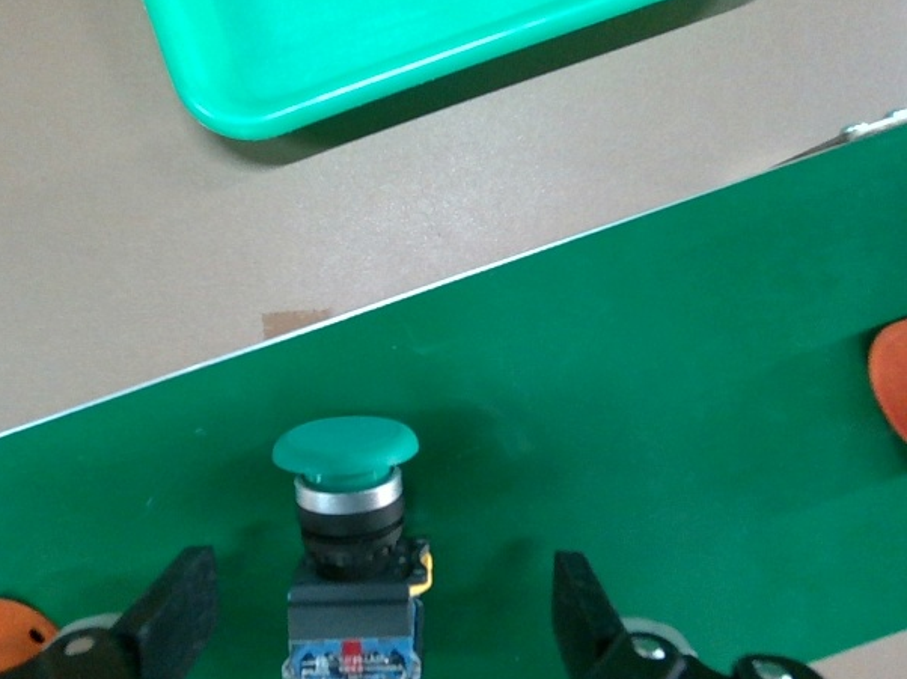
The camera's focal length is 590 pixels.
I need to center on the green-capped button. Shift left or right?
left
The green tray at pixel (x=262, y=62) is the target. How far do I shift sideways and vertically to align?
left 56 millimetres and up 169 millimetres
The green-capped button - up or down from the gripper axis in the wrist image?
up
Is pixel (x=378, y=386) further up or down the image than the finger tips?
up
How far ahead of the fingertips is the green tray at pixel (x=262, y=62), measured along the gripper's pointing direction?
92 millimetres
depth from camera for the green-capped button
155 millimetres
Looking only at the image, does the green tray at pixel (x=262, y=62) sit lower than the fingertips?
no
